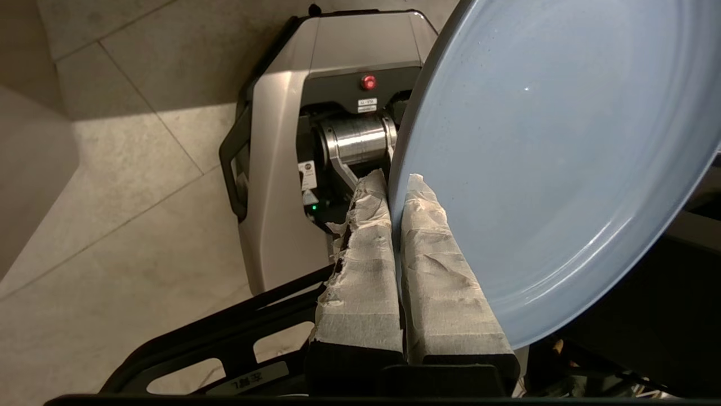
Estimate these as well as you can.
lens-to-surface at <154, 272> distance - 90.4 cm
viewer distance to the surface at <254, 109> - 64.6 cm
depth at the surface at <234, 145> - 66.4 cm
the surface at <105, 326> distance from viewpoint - 90.4 cm
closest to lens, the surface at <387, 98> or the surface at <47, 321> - The surface at <387, 98>
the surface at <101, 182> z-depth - 78.1 cm
